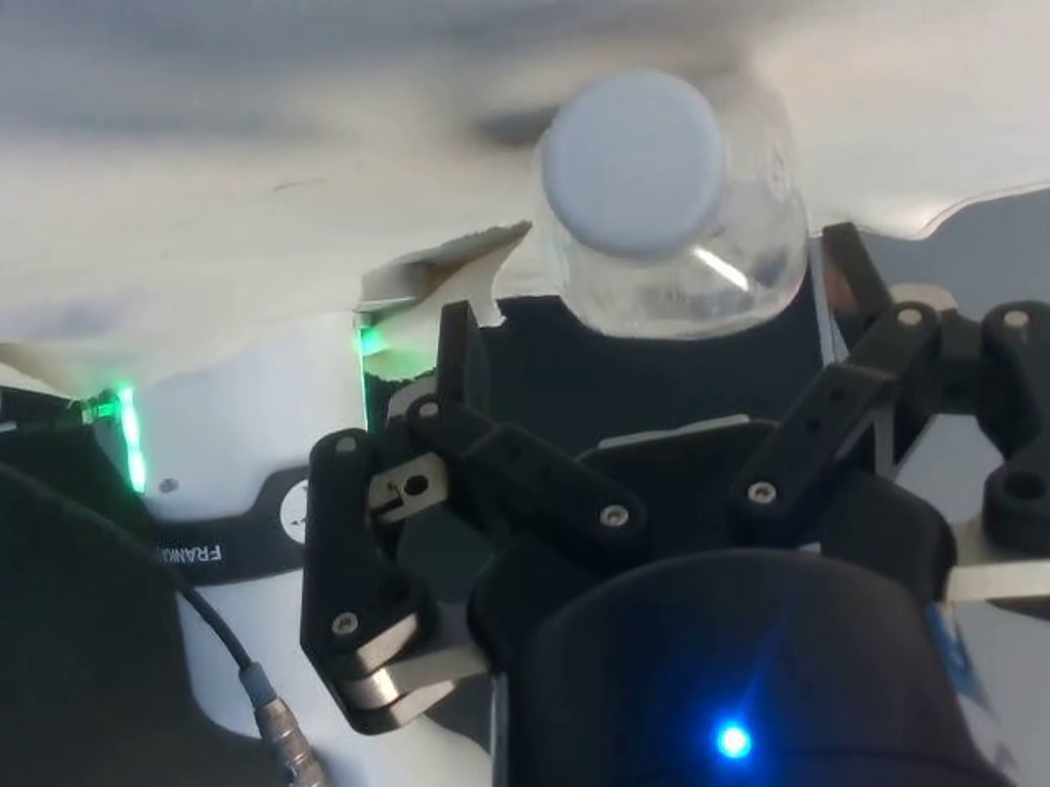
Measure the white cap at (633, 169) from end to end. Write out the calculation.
Physical span ≈ 3.1 cm
Edges: (633, 72), (633, 258)
Apparent span = 258 - 72 = 186 px
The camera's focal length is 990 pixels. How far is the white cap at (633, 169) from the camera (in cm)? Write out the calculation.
Depth = focal length · physical span / apparent span = 990 · 3.1 / 186 = 16.5 cm
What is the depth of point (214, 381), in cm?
52.9
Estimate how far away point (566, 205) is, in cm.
17.4
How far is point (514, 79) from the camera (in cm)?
21.7
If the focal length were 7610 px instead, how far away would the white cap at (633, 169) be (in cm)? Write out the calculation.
Depth = focal length · physical span / apparent span = 7610 · 3.1 / 186 = 126.8 cm
